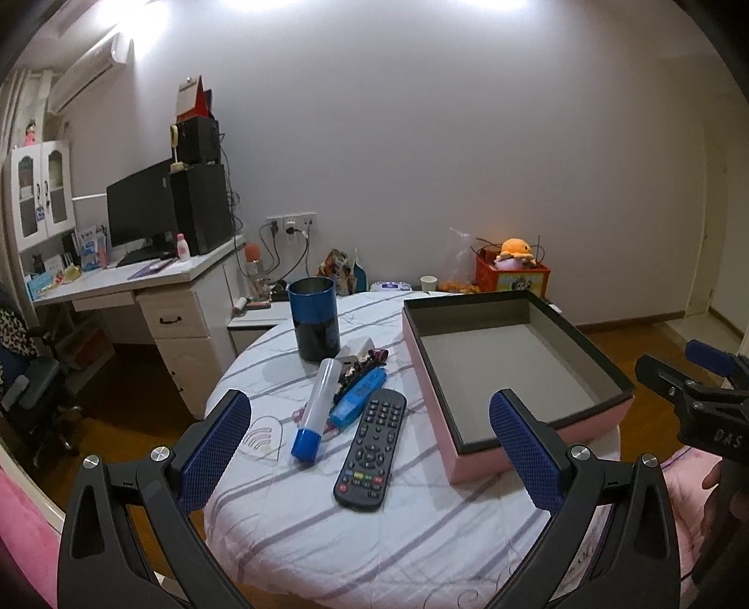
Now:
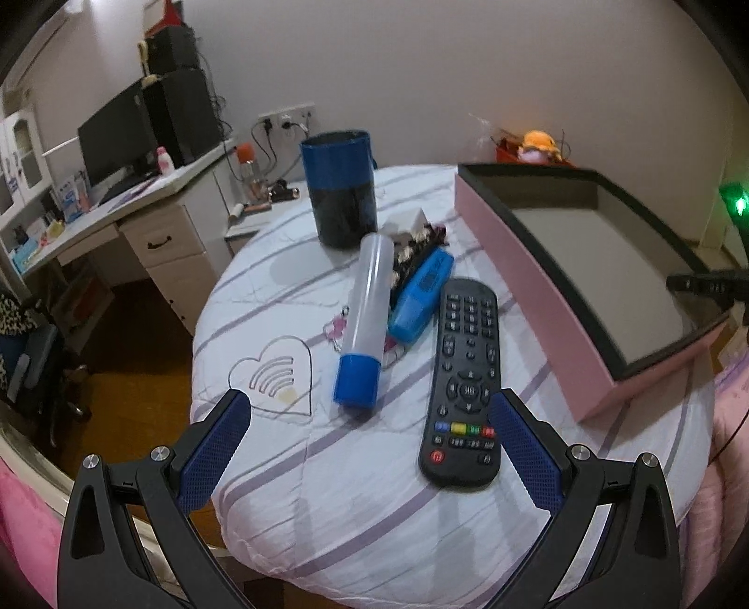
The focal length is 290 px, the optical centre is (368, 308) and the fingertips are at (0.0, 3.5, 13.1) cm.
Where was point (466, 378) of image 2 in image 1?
[369, 449]
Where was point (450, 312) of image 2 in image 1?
[369, 411]
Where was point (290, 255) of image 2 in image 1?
[278, 361]
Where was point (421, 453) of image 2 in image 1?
[335, 486]
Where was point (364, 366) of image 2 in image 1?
[311, 436]
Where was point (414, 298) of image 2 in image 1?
[349, 400]
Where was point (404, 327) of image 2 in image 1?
[339, 417]
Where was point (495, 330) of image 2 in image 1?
[397, 423]
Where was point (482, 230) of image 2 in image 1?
[412, 354]
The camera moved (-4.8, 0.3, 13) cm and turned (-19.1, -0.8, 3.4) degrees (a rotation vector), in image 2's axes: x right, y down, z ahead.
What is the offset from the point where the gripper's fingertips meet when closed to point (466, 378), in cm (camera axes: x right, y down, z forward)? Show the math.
Same point in image 1: (369, 449)
Lens distortion: small
With the camera's turn undone = (369, 449) rotated by (19.1, 0.8, -3.4) degrees = (378, 342)
Disparity in x = 378 − 466 = -88 px
Pixels from centre = 378 − 368 = 10 px
Depth = (focal length × move right − pixels from centre × move ahead) / disparity = (290 × (-4.8) − 10 × 13) / (-88) = (-1392 − 130) / (-88) = -1522 / (-88) = 17.3 cm
Right of the camera ≈ 6.3 cm
Down from the camera ≈ 4.5 cm
From the fingertips = (right, down, depth) − fingertips = (6.3, 4.5, 17.3) − (0.0, 3.5, 13.1) = (6.3, 1.0, 4.2) cm
Between the fingers? no
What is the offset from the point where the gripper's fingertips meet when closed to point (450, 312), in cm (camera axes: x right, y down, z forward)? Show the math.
Same point in image 1: (369, 411)
Lens distortion: small
With the camera's turn undone = (369, 411) rotated by (19.1, 0.8, -3.4) degrees = (376, 310)
Disparity in x = 376 − 450 = -74 px
Pixels from centre = 376 − 368 = 8 px
Depth = (focal length × move right − pixels from centre × move ahead) / disparity = (290 × (-4.8) − 8 × 13) / (-74) = (-1392 − 104) / (-74) = -1496 / (-74) = 20.2 cm
Right of the camera = (x − centre x) × depth / focal length = (450 − 368) × 20.2 / 290 = 5.7 cm
Down from the camera = (y − centre y) × depth / focal length = (312 − 308) × 20.2 / 290 = 0.3 cm
From the fingertips = (right, down, depth) − fingertips = (5.7, 0.3, 20.2) − (0.0, 3.5, 13.1) = (5.7, -3.2, 7.1) cm
Between the fingers? no
